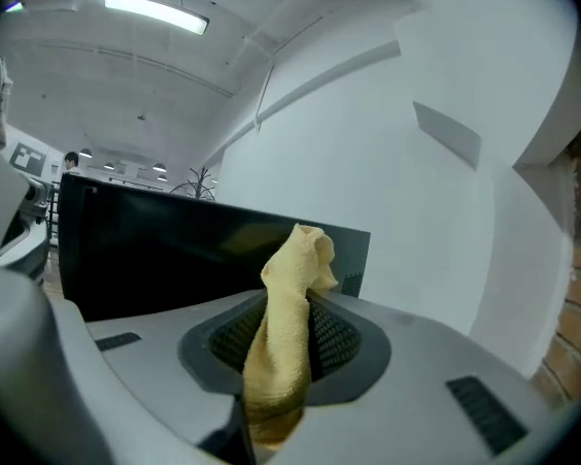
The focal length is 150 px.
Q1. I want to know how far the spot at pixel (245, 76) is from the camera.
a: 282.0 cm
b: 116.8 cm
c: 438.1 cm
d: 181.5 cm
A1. d

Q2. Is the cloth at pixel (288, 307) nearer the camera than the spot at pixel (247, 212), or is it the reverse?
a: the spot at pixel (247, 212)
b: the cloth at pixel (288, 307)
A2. b

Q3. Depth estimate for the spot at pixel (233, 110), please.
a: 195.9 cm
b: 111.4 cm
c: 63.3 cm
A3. a

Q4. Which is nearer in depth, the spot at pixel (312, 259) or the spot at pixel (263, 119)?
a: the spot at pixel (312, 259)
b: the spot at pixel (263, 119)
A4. a

